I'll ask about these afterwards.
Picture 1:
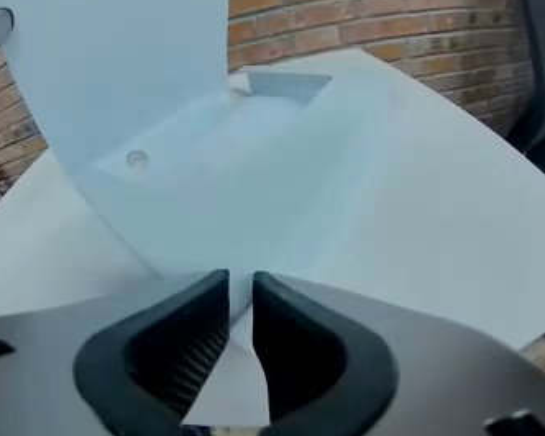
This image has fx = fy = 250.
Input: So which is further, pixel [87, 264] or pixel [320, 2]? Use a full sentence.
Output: Of pixel [87, 264] and pixel [320, 2], the more distant from the viewpoint is pixel [320, 2].
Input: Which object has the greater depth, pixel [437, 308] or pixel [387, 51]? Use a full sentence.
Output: Between pixel [437, 308] and pixel [387, 51], the more distant from the lens is pixel [387, 51].
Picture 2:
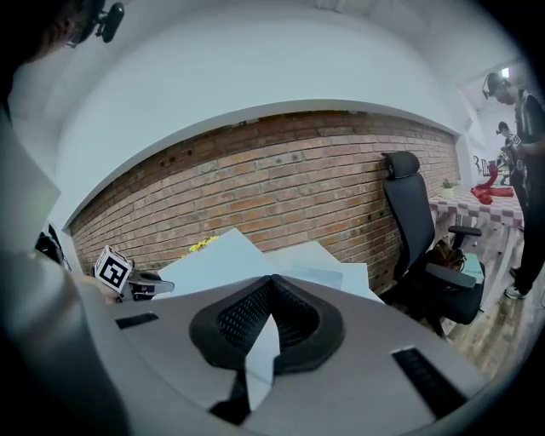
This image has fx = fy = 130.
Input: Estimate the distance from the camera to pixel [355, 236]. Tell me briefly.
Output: Judging by eye, pixel [355, 236] is 68 cm from the camera.
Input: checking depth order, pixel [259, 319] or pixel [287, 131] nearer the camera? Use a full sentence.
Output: Measured from the camera, the closer of pixel [259, 319] and pixel [287, 131] is pixel [259, 319].
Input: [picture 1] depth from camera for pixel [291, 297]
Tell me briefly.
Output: Looking through the camera, pixel [291, 297] is about 9 cm away.
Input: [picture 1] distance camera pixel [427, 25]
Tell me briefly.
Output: The camera is separated from pixel [427, 25] by 45 cm.
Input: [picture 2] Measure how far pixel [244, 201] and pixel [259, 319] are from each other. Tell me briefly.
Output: Pixel [244, 201] and pixel [259, 319] sit about 57 cm from each other.
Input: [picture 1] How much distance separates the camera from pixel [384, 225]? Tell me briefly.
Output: The depth of pixel [384, 225] is 19 cm.
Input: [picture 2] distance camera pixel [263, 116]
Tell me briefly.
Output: The distance between the lens and pixel [263, 116] is 52 cm.
